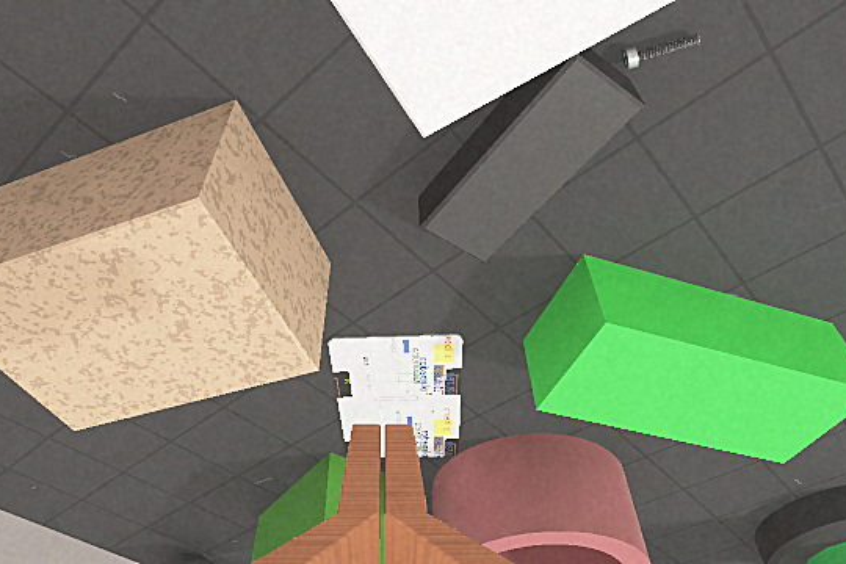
[request] Which direction, left or right, aligns the end effector with the roll of tape seen at [541, 502]?
[reply] Right.
[request] Should you shift left or right to be lined up with point [292, 35]?
[reply] The answer is left.
[request] What's nearer the fingertips, the block seen at [527, 152] or the bolt seen at [655, 50]?
[reply] That's the block.
[request] How far from the tips of my gripper is the card seen at [401, 387] in cm?
[reply] 14.8 cm from the fingertips.
[request] How much further along its pointing direction must the tool tip go to reach the level of the block seen at [690, 364] in cm?
[reply] The block seen at [690, 364]: 7.1 cm.
[request] Quick one: lateral offset from the jaws to the box seen at [140, 274] in cm?
[reply] For the box seen at [140, 274]: 6.3 cm left.
